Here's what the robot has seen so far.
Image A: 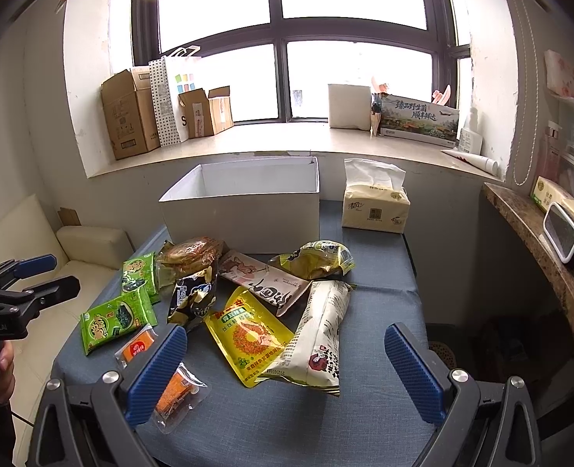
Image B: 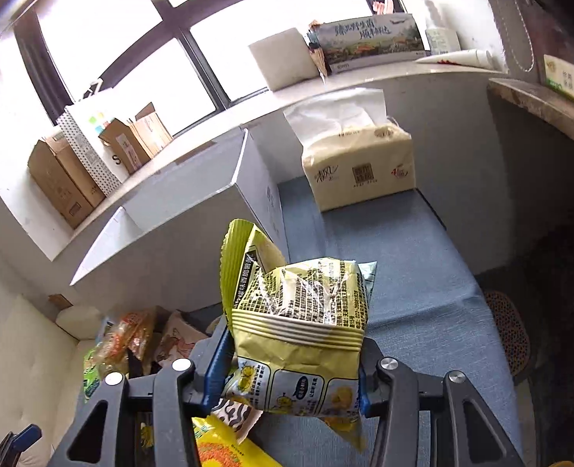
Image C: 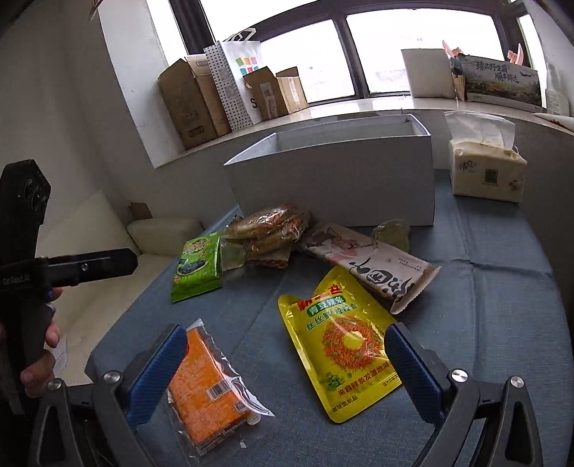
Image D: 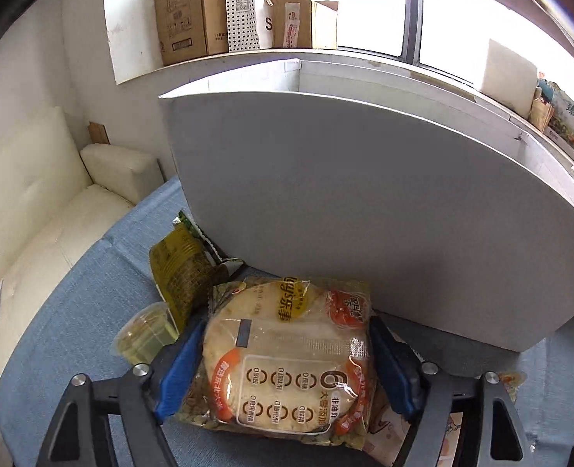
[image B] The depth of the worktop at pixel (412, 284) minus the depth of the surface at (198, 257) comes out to -3.2 centimetres.
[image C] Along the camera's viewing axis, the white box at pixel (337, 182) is 29.4 centimetres out.
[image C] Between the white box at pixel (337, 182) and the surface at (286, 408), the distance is 25.5 centimetres.
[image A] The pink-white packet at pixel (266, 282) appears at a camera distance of 33.8 centimetres.
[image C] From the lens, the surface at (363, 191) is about 28.8 centimetres away.
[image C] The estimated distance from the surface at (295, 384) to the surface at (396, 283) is 12.0 centimetres.
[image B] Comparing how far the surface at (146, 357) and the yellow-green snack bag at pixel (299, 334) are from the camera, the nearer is the yellow-green snack bag at pixel (299, 334).
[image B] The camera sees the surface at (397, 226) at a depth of 24.4 centimetres.
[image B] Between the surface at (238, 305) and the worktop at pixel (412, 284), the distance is 16.2 centimetres.
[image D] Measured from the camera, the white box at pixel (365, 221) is 10.0 centimetres away.
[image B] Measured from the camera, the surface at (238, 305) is 9.3 centimetres away.
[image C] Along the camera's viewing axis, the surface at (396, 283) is 18.7 centimetres out.
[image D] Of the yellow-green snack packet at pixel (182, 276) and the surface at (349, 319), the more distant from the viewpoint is the yellow-green snack packet at pixel (182, 276).
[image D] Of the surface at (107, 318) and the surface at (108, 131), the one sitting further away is the surface at (108, 131).
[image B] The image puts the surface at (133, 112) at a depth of 80.2 centimetres.
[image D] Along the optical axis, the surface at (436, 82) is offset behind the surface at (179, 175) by 7.5 centimetres.
